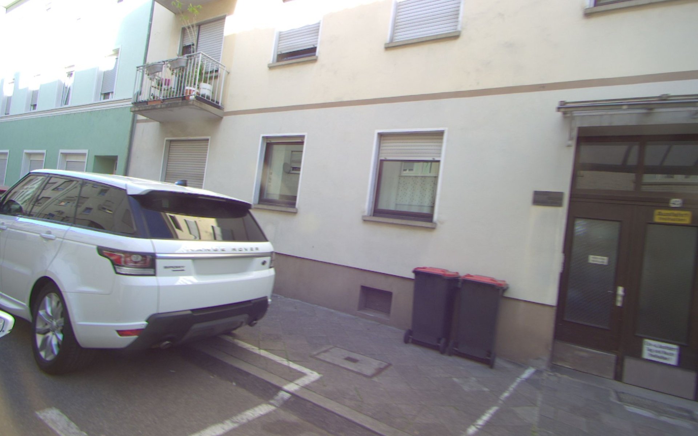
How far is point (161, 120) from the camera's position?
927cm

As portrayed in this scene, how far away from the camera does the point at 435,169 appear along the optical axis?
20.5 ft

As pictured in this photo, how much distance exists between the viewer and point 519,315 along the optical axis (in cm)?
490

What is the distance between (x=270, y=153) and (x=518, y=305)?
567 cm

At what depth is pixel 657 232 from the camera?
4547 millimetres

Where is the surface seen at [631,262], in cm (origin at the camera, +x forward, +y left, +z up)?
(461, -361, -43)

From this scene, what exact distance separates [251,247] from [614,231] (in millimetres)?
4628

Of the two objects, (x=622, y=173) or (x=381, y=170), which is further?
(x=622, y=173)

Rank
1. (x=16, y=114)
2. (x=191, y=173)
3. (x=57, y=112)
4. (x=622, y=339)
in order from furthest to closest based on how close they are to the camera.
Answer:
(x=16, y=114) > (x=57, y=112) > (x=191, y=173) > (x=622, y=339)

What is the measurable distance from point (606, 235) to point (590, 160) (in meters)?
2.73

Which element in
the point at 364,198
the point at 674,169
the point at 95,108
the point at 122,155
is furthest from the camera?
the point at 95,108

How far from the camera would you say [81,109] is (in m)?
12.2

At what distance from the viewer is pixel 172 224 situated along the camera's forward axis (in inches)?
121

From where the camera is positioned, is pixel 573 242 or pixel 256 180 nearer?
pixel 573 242

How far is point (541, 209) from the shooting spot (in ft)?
16.0

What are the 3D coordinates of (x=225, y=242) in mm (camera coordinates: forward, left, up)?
(3345, 1169, -130)

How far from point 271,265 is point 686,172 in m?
7.96

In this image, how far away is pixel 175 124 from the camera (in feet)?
30.8

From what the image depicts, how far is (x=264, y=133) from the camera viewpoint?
300 inches

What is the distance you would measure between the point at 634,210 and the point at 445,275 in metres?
2.57

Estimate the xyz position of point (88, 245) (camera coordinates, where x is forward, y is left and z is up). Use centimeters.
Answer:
(291, 213, -14)

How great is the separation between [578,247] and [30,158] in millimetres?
19030

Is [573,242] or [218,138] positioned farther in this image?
[218,138]
